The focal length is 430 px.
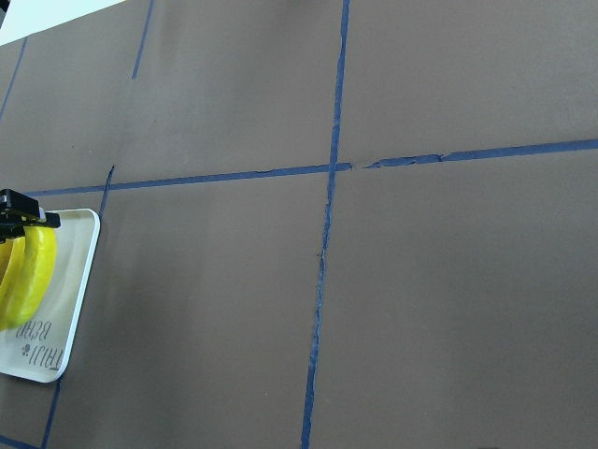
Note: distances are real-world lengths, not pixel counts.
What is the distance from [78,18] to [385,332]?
919 millimetres

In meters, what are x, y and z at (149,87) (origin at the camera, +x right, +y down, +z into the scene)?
(-0.259, -0.232, 0.741)

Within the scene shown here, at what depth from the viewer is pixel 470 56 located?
19.47 inches

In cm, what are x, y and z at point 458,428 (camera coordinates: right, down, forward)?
(14.4, 18.7, 39.2)

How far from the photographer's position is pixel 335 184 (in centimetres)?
52.2

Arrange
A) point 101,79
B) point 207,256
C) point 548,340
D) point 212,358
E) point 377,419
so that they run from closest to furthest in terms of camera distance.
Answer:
1. point 548,340
2. point 377,419
3. point 212,358
4. point 207,256
5. point 101,79

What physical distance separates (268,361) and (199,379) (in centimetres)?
9.8

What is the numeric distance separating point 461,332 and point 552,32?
0.333 metres

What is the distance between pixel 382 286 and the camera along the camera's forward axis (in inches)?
18.16

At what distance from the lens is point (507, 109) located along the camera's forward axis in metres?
0.457

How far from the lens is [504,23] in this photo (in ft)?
1.599

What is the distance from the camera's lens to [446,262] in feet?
1.444

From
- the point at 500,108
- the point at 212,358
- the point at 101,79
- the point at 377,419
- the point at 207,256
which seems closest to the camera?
the point at 377,419

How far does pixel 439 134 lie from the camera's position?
1.586ft

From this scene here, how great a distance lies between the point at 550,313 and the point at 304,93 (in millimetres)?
393

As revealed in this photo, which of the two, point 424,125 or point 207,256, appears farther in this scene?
point 207,256

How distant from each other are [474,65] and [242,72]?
330mm

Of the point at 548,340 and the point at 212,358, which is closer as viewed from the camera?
the point at 548,340

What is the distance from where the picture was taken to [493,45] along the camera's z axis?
486mm

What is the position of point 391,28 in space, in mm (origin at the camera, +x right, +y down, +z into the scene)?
(118, -249, 554)

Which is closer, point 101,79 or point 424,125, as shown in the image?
point 424,125

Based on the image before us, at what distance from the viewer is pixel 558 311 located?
385 millimetres

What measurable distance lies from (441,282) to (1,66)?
1111mm
